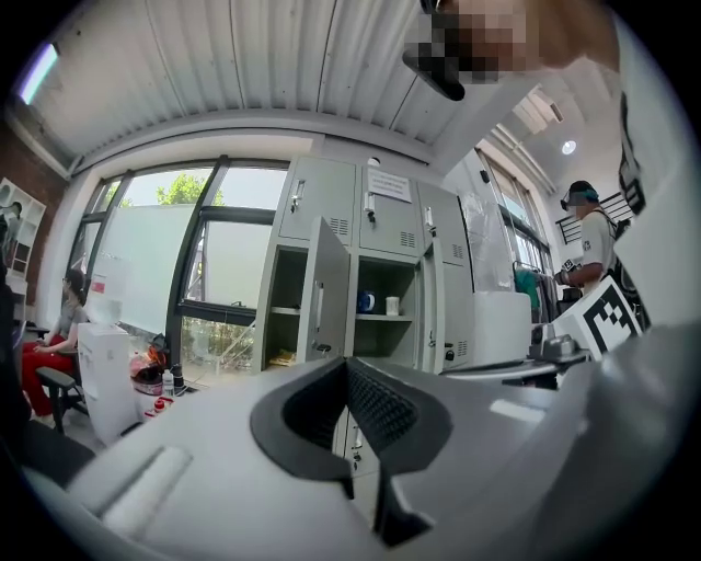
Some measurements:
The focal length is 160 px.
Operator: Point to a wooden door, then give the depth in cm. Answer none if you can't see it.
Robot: none
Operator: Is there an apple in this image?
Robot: no
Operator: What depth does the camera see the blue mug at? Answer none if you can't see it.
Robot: 63.1 centimetres
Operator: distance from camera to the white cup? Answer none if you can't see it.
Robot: 65.4 centimetres
